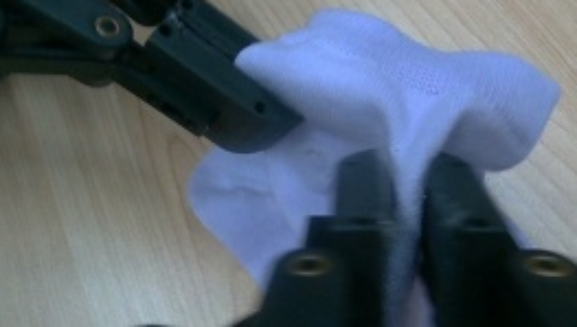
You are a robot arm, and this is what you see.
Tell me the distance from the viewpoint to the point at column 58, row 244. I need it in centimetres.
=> about 17.5 cm
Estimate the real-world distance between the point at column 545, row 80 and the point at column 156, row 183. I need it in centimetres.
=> about 13.6 cm
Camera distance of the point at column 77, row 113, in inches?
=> about 8.0 in
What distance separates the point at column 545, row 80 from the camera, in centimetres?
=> about 9.1 cm
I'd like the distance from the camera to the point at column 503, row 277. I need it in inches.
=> about 2.6 in
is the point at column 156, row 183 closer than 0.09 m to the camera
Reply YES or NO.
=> NO
